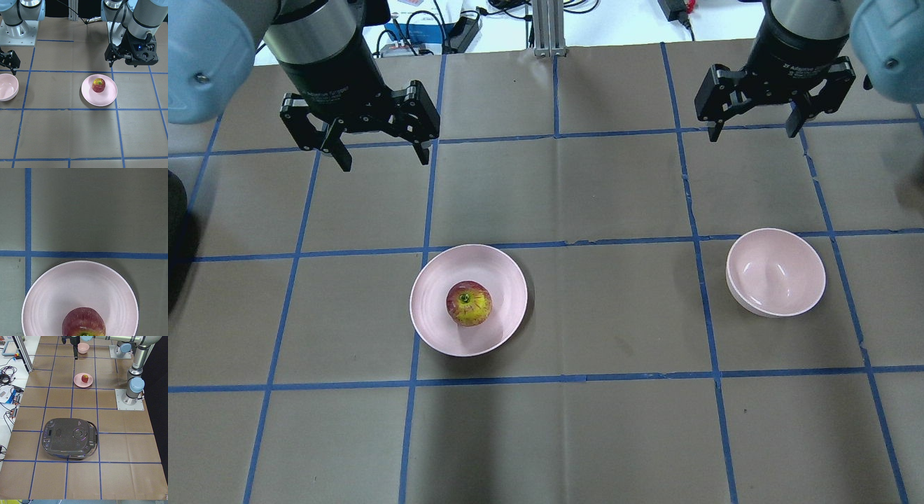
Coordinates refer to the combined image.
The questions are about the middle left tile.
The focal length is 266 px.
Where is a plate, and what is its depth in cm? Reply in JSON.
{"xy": [52, 312], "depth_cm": 47.5}
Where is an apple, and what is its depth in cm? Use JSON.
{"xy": [84, 331], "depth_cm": 41.1}
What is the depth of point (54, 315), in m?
0.48
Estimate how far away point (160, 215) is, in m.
0.45
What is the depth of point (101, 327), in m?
0.42
